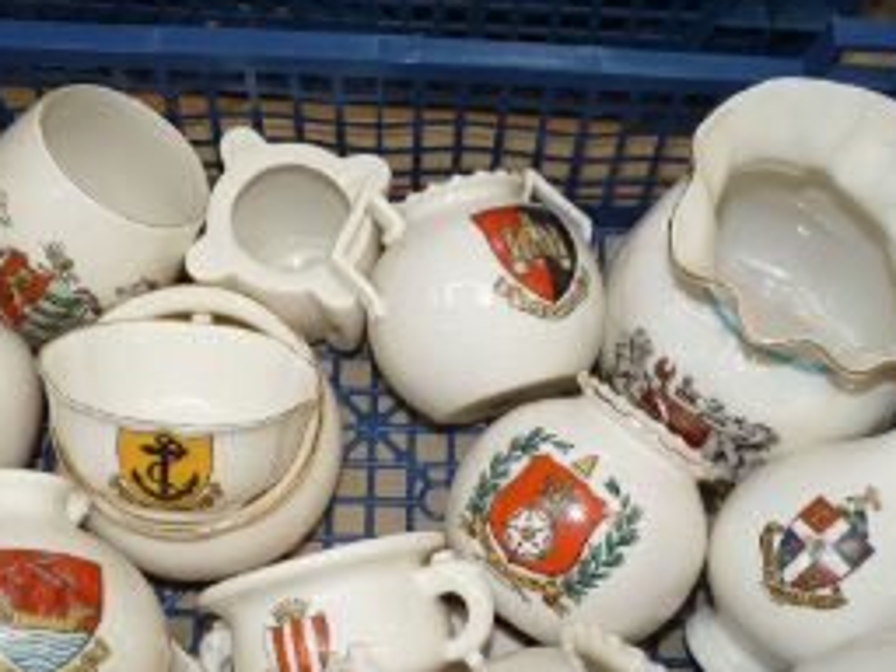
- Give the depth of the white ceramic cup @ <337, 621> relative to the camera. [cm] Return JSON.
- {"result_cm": 62.6}
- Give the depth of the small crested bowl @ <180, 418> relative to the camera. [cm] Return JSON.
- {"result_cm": 64.9}
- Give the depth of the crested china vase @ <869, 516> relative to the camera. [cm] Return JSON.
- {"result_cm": 60.2}
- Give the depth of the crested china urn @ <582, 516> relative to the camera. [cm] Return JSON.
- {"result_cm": 62.1}
